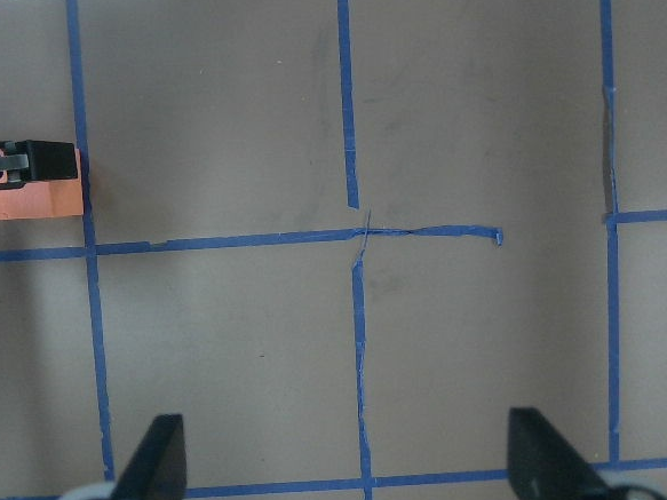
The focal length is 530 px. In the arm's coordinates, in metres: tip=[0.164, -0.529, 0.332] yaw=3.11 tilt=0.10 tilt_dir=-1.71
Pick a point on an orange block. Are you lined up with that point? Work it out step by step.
Orange block: at (40, 199)
Going straight down, the gripper lands at: (316, 294)
Offset right in the image ≈ -0.220 m
Offset up in the image ≈ 0.089 m
Image right, in the arm's axes = (cos(yaw), sin(yaw)) = (cos(3.11), sin(3.11)) = (-1.000, 0.032)
Image up, in the arm's axes = (-sin(yaw), cos(yaw)) = (-0.032, -1.000)
Move = offset right × image right + offset up × image up = -0.220 × (-1.000, 0.032) + 0.089 × (-0.032, -1.000) = (0.217, -0.096) m
Goal = tip + move = (0.164, -0.529) + (0.217, -0.096) = (0.381, -0.625) m
Length of the move = √(0.217² + (-0.096)²) = 0.237 m
Lined up (within 0.02 m)? 0.237 ≥ 0.02, so no
